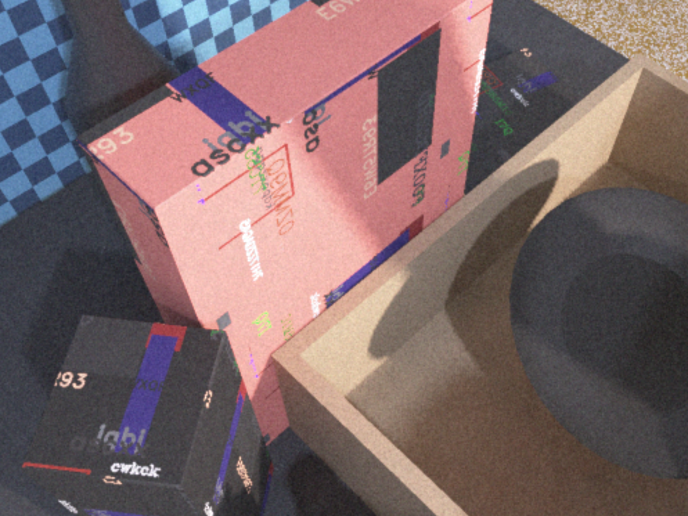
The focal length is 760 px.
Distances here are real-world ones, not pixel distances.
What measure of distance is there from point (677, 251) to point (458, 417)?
0.20m

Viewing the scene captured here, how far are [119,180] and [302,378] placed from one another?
18.3 cm

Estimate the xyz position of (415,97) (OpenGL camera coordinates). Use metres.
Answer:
(0.039, 0.087, -0.409)

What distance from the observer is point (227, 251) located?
1.220 ft

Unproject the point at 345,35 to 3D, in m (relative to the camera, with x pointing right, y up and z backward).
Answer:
(0.001, 0.109, -0.373)

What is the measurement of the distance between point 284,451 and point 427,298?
0.15 m

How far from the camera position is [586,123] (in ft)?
1.94

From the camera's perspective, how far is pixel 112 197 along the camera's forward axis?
361 millimetres

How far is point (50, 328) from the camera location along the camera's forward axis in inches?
24.73

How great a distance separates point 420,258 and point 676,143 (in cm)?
27.6

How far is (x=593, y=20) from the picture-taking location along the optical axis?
2209 millimetres

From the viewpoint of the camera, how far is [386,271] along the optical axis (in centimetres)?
50.3

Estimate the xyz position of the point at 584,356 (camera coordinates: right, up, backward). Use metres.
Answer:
(0.159, -0.065, -0.487)

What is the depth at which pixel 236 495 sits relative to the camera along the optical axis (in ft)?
1.46

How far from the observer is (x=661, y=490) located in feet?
1.73

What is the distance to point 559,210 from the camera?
0.51 meters
